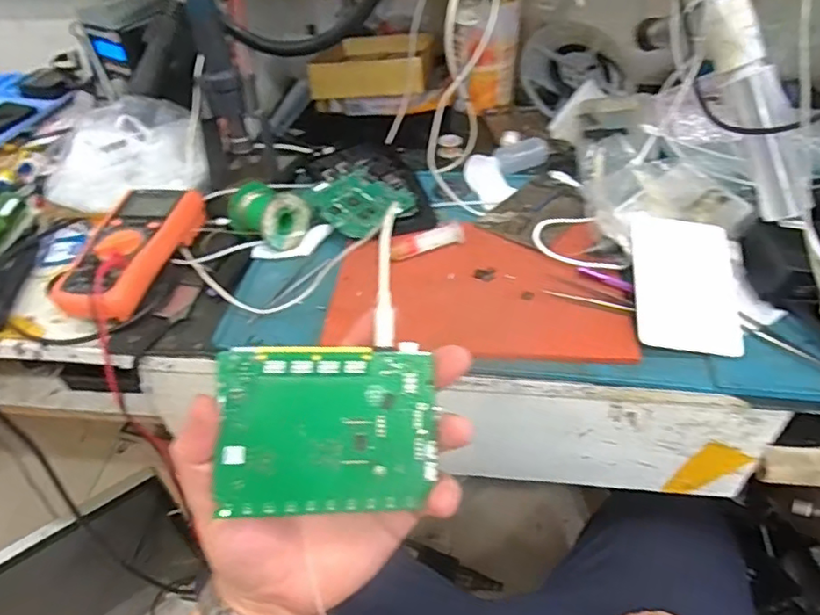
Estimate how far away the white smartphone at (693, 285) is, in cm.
54.4
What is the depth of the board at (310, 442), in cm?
29.7
